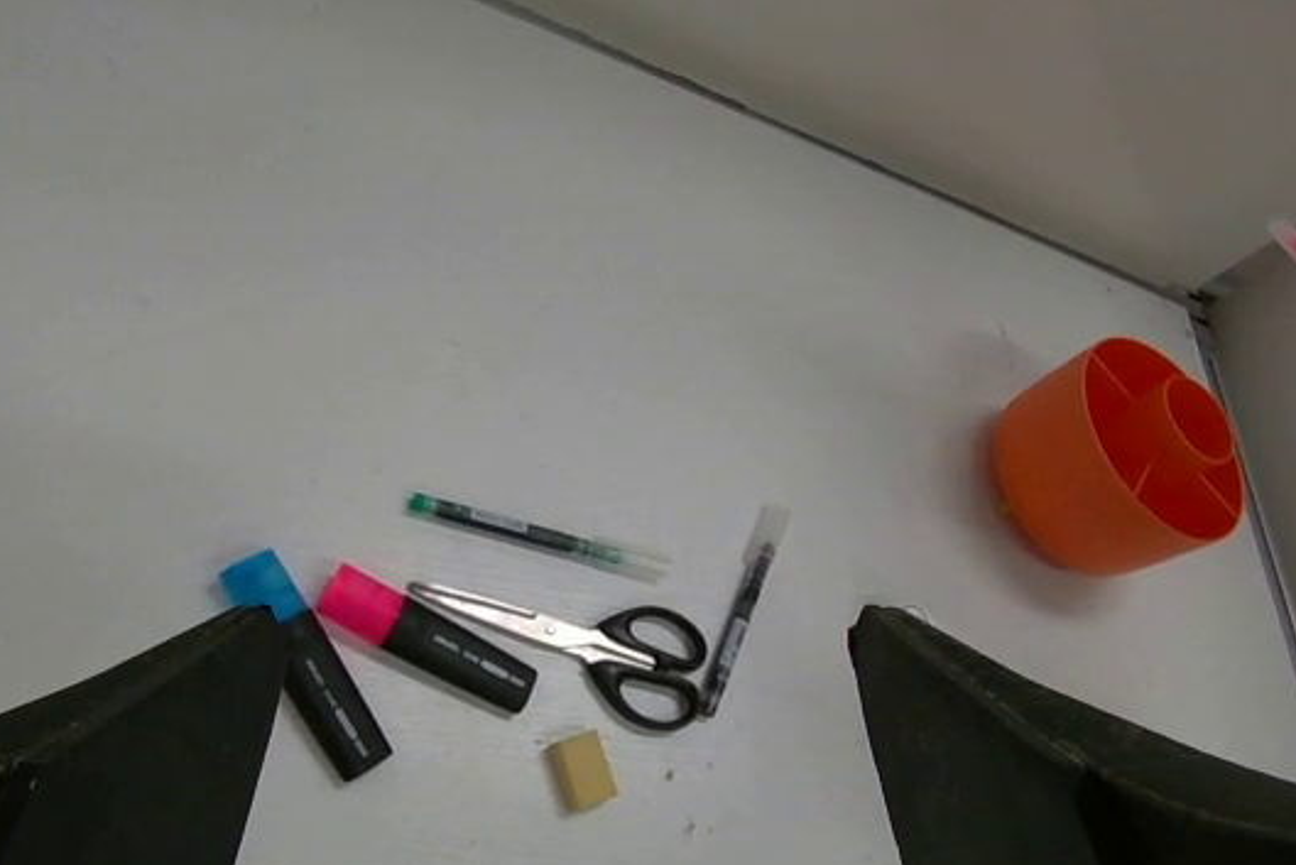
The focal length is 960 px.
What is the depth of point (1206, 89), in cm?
71.2
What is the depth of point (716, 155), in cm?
67.4
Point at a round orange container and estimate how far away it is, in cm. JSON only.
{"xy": [1118, 469], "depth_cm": 60.8}
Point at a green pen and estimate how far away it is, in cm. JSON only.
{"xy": [606, 555], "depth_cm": 50.1}
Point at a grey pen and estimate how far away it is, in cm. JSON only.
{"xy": [775, 518], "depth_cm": 56.6}
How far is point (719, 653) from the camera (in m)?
0.512
